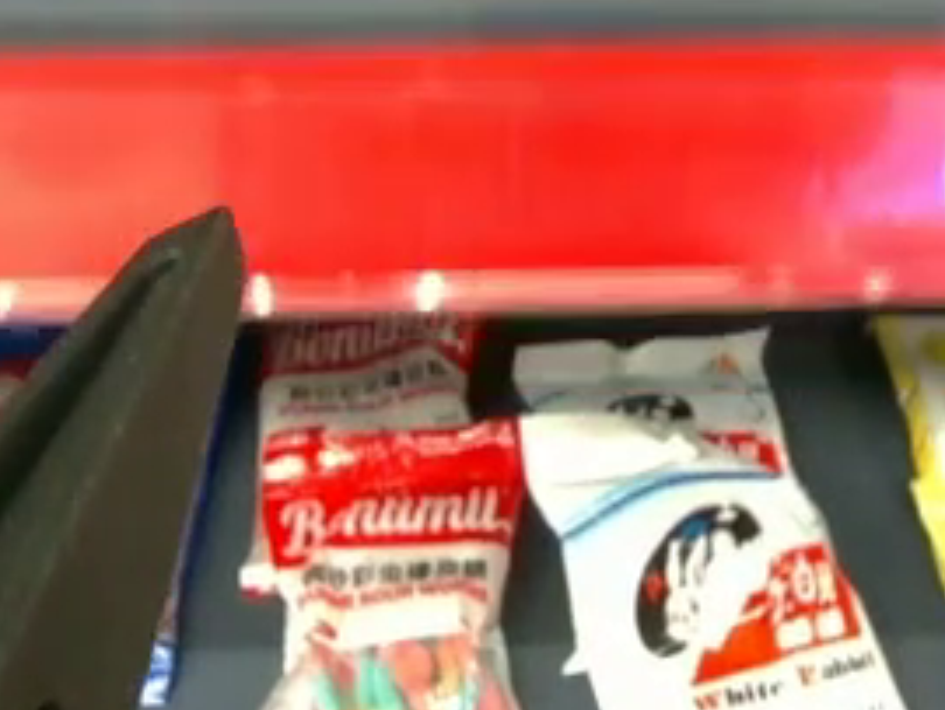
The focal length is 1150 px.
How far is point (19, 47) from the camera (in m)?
0.17
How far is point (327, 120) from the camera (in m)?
0.17
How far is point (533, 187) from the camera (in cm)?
17.1
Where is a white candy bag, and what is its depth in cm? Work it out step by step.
Pixel: (743, 683)
Opposite edges: (586, 663), (845, 575)
Span in pixels = √((845 − 586)² + (663 − 575)²) = 274 px
Real span ≈ 12.0 cm
Distance = focal length × real span / span in pixels = 1150 × 12.0 / 274 = 50.4 cm
